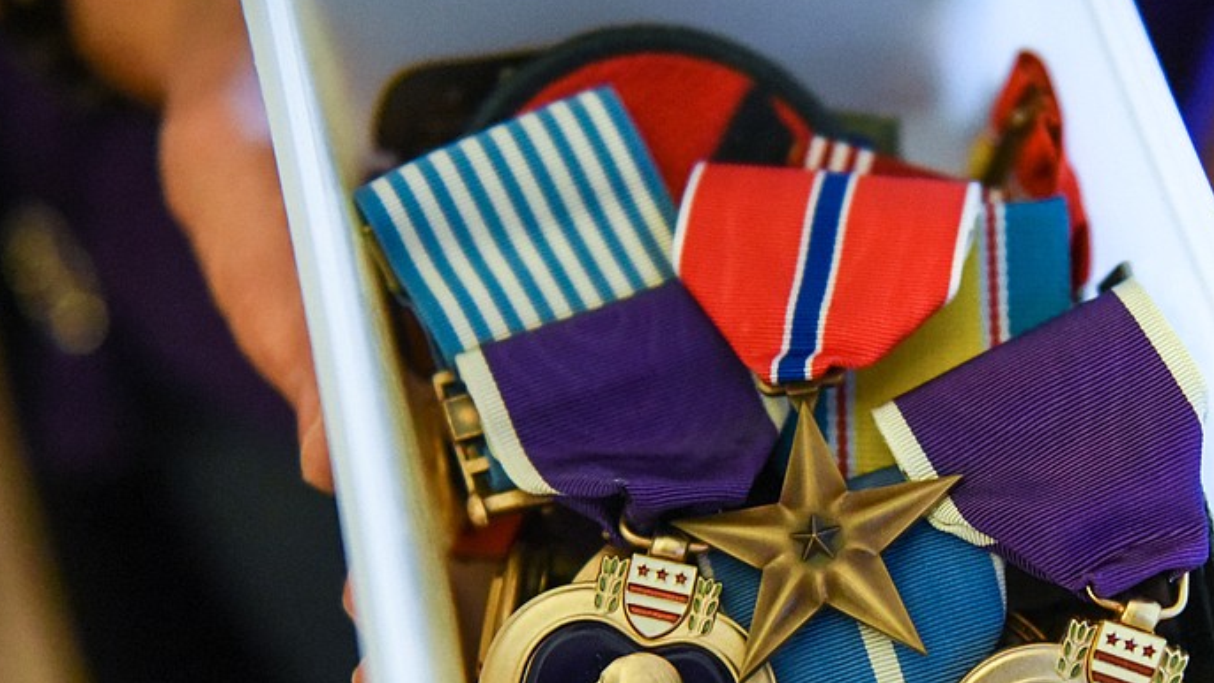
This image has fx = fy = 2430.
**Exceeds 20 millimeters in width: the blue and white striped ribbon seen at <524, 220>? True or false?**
true

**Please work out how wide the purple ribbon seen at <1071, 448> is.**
34 millimeters

